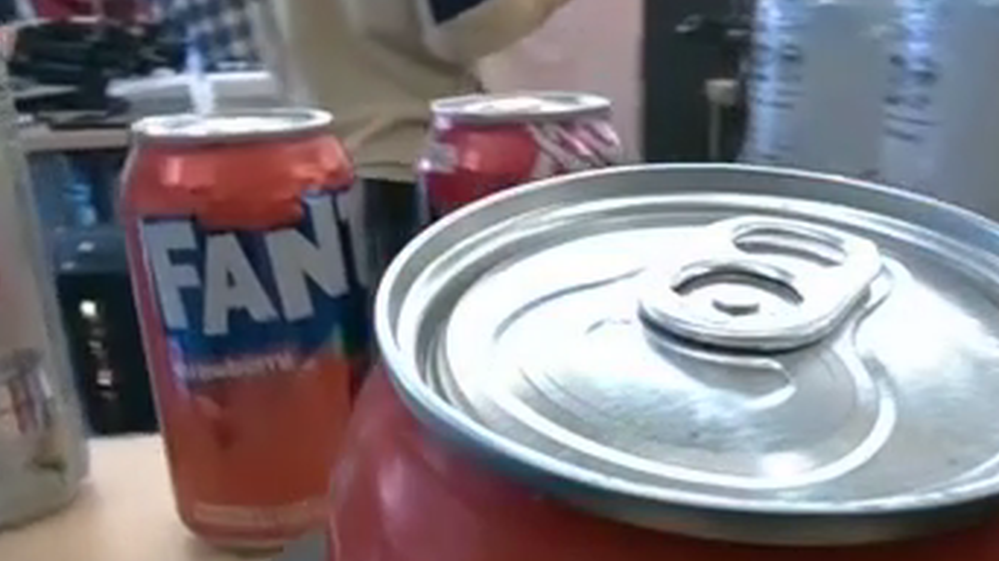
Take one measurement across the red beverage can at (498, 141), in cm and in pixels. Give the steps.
Physical size ≈ 5.6 cm
Opposite edges: (423, 164), (608, 108)
Size in the image = √((608 − 423)² + (164 − 108)²) = 193 px
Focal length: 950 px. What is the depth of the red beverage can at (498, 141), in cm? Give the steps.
Distance = focal length × physical size ÷ size in the image = 950 × 5.6 ÷ 193 = 27.6 cm
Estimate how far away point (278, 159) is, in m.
0.252
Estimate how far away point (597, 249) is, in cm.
8.8
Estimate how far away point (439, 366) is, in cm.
7.3
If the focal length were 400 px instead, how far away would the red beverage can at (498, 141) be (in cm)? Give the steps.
Distance = focal length × physical size ÷ size in the image = 400 × 5.6 ÷ 193 = 11.6 cm
